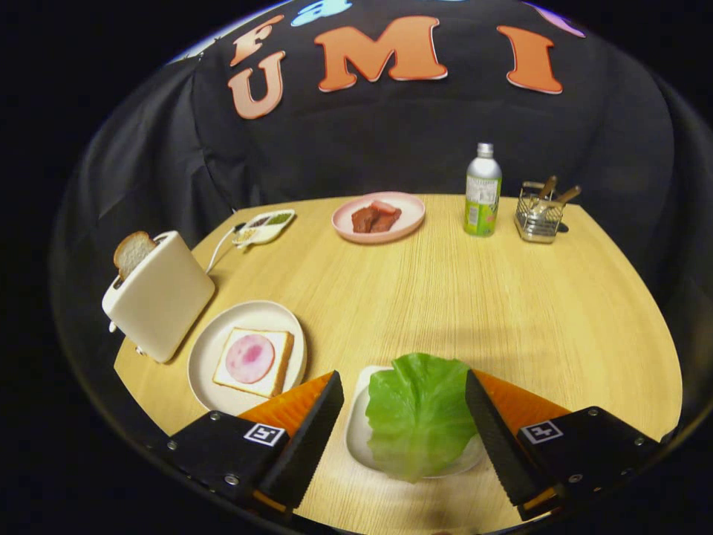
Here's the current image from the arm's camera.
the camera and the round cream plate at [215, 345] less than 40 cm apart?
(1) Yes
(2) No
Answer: (1) Yes
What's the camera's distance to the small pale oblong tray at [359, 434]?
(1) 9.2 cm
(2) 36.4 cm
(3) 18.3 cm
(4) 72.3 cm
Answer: (3) 18.3 cm
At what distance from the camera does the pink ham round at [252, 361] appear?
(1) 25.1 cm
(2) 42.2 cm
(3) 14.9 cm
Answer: (1) 25.1 cm
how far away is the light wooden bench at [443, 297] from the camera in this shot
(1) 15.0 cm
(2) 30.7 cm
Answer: (2) 30.7 cm
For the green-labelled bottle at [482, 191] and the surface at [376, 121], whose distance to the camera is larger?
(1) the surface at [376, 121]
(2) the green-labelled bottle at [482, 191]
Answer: (1) the surface at [376, 121]
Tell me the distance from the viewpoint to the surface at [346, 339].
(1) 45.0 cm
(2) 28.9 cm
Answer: (2) 28.9 cm
